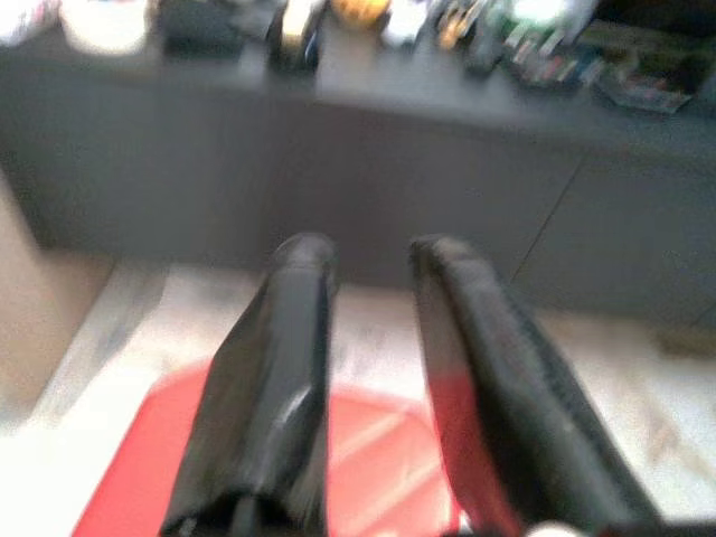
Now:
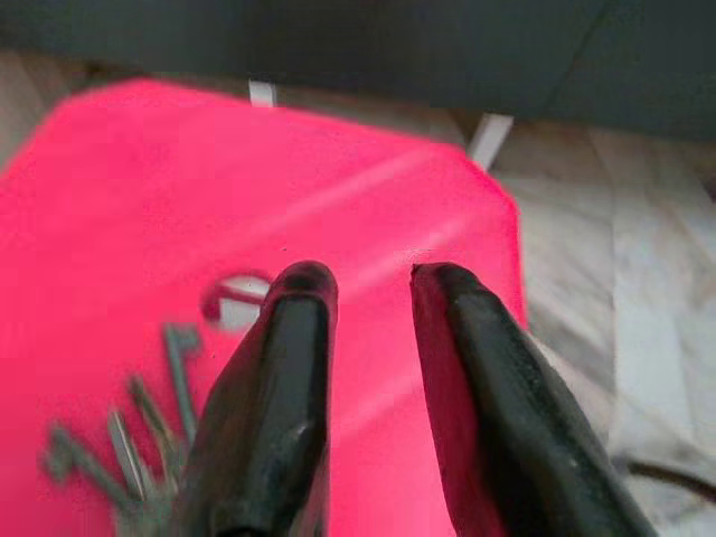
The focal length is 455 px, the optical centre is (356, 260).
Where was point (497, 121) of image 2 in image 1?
hidden
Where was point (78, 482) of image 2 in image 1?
out of view
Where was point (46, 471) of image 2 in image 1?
out of view
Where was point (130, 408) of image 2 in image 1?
out of view
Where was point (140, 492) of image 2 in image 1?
out of view
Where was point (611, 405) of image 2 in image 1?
out of view
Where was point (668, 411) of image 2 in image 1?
out of view
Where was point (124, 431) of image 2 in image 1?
out of view
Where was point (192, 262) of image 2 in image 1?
out of view
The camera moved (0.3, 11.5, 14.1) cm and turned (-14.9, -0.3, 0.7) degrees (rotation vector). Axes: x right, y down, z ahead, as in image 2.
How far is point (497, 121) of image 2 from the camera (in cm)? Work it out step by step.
Match in image 1: hidden, so can't triangulate
Depth by eye: about 76.3 cm
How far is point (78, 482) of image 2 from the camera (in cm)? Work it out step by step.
Match in image 1: out of view, so can't triangulate
Depth by eye: about 15.2 cm
